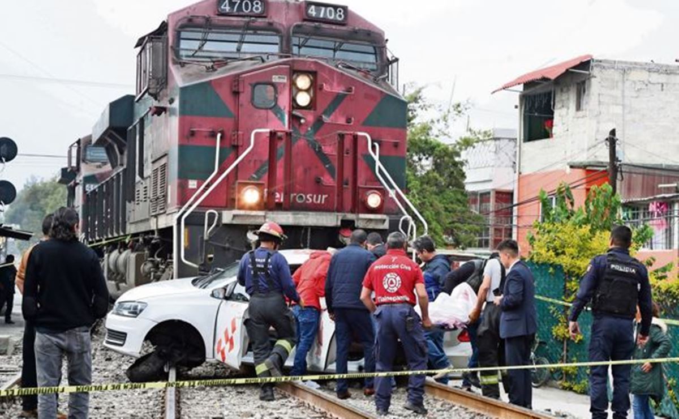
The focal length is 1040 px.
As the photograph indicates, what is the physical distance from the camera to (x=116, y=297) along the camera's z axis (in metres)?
19.4

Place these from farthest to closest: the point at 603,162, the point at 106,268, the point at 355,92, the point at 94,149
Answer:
the point at 603,162
the point at 94,149
the point at 106,268
the point at 355,92

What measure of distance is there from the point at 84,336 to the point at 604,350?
4293 mm

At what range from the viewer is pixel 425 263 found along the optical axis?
12.1 meters

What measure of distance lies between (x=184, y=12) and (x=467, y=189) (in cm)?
3387

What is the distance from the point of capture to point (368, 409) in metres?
9.77

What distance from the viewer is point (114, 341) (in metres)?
11.7

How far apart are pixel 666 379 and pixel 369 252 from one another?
3.45m

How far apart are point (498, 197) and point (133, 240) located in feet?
96.5

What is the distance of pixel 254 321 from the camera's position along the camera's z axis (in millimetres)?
10328

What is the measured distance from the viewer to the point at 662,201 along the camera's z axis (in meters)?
31.0

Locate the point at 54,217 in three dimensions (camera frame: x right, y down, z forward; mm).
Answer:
(-2077, 60, 7570)

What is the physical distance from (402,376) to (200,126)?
4379mm

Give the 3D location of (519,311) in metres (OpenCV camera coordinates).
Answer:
(1.64, 0.94, 9.51)

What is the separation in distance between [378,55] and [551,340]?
472 centimetres

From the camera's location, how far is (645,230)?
49.5 ft

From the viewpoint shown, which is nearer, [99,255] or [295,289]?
[295,289]

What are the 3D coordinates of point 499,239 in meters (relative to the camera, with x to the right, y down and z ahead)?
(6.85, 1.27, 44.50)

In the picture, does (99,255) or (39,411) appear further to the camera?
(99,255)

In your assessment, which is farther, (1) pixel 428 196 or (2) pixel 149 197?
(1) pixel 428 196

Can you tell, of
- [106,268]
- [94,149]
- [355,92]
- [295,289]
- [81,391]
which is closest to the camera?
[81,391]

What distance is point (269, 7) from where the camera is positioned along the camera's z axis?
46.7 ft

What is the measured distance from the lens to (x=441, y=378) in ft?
38.7
